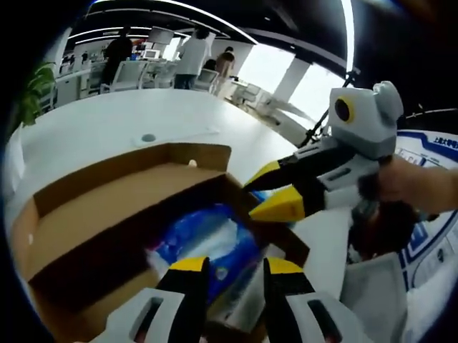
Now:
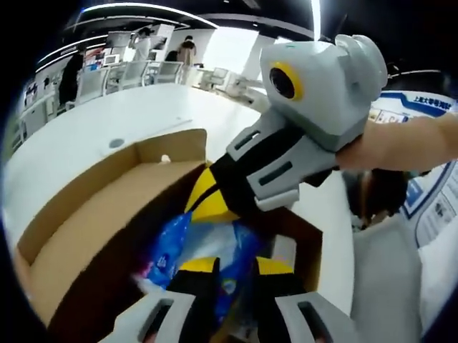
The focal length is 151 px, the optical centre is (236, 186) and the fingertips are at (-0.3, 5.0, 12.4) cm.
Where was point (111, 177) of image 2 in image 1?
[140, 167]
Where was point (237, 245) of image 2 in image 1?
[236, 244]
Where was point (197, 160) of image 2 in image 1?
[219, 171]
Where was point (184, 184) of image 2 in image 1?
[205, 187]
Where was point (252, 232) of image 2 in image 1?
[252, 236]
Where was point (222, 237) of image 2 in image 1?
[226, 235]
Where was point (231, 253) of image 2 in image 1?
[230, 249]
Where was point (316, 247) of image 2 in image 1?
[301, 261]
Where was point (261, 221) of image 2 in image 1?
[262, 230]
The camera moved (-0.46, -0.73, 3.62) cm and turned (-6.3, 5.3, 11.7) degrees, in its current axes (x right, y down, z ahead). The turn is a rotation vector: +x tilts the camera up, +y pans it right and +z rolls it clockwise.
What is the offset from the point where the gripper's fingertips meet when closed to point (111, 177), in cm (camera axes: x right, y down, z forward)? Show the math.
In image 1: (140, 167)
Lens distortion: too large to triangulate
Depth ~ 17.7 cm
Right of the camera ~ -19.8 cm
Down from the camera ~ -1.4 cm
From the fingertips = (right, down, depth) - fingertips = (-19.8, -1.4, 17.7) - (-0.3, 5.0, 12.4) = (-19.5, -6.4, 5.3) cm
Between the fingers? no
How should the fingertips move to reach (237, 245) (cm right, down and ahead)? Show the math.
In image 1: (236, 244)
Lens distortion: small
Corrected for the turn = (236, 244) rotated by (6.3, -5.3, -11.7) degrees = (232, 226)
Parallax in y = 226 - 245 = -19 px
Pixels from centre = 226 - 186 = 40 px
Depth = (focal length * move down - pixels from centre * move ahead) / parallax = (151 * (-0.73) - 40 * 3.62) / (-19) = (-110.23 - 144.8) / (-19) = -255.03 / (-19) = 13.4 cm
Right of the camera ~ 0.0 cm
Down from the camera ~ 5.5 cm
From the fingertips = (right, down, depth) - fingertips = (0.0, 5.5, 13.4) - (-0.3, 5.0, 12.4) = (0.3, 0.5, 1.0) cm
Between the fingers? maybe
